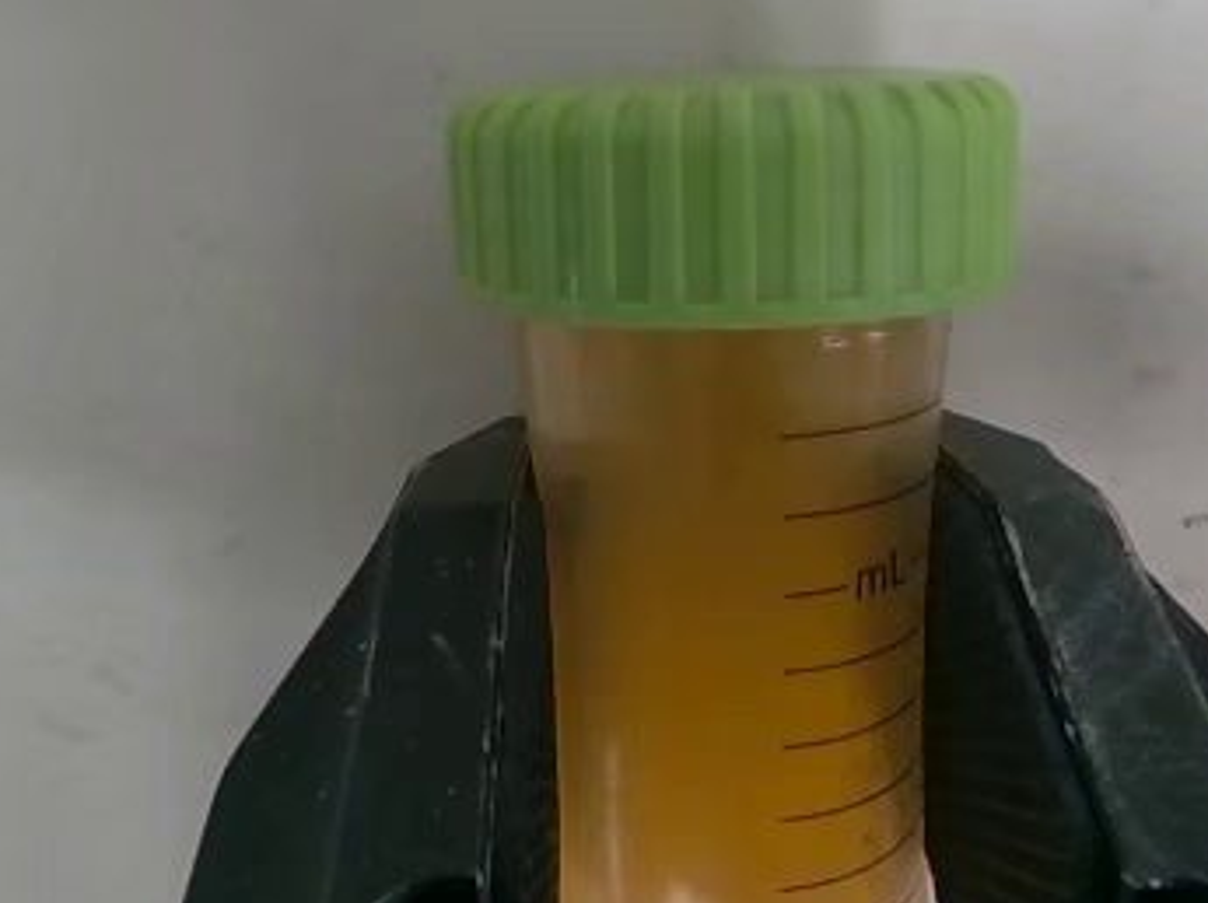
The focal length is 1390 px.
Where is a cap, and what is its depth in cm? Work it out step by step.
Pixel: (723, 194)
Endpoints: (452, 212), (1018, 188)
Apparent size = √((1018 − 452)² + (212 − 188)²) = 567 px
True size ≈ 3.3 cm
Depth = focal length × true size / apparent size = 1390 × 3.3 / 567 = 8.1 cm
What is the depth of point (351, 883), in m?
0.06
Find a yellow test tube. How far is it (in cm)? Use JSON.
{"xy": [733, 260], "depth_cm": 7.5}
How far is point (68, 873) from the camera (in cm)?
11.4
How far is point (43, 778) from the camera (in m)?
0.11
